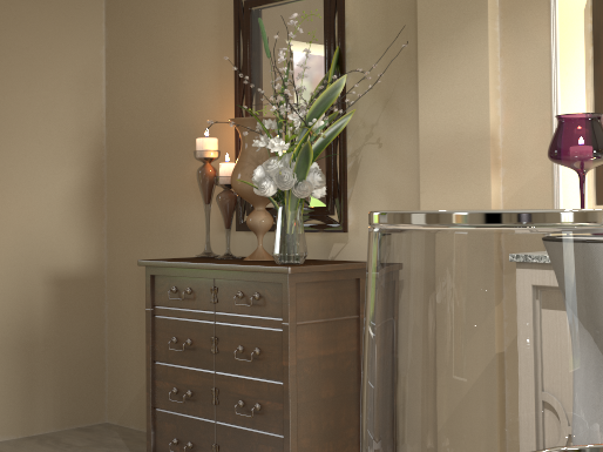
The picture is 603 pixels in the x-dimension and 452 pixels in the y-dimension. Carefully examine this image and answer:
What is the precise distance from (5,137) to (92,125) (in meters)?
0.46

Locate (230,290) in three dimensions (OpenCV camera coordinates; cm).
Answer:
(-25, 22, 362)

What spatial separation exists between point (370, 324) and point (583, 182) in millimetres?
2153

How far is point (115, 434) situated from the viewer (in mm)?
4652

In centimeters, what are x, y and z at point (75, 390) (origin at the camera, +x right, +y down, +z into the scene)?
(-104, 76, 480)

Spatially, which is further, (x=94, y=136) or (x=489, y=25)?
(x=94, y=136)

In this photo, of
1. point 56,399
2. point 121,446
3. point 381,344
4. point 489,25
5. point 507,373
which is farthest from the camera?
point 56,399

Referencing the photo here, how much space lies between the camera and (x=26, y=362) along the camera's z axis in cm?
461

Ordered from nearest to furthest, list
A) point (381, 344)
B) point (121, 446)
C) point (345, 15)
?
point (381, 344) < point (345, 15) < point (121, 446)

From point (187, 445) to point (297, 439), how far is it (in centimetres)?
53

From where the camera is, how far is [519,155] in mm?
3307

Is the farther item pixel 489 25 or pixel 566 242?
pixel 489 25

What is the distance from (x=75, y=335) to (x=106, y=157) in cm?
84

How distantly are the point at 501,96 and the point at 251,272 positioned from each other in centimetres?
101

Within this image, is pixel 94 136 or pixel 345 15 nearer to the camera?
pixel 345 15

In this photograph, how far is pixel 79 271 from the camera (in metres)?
4.81

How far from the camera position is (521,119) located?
3298 millimetres

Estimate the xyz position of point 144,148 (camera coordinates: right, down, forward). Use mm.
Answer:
(-712, -352, 4687)

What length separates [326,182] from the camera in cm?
385

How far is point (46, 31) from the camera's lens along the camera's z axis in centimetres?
467

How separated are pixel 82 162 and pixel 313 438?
6.44 ft

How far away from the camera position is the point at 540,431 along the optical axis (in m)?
0.82

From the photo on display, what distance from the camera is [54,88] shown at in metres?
4.70
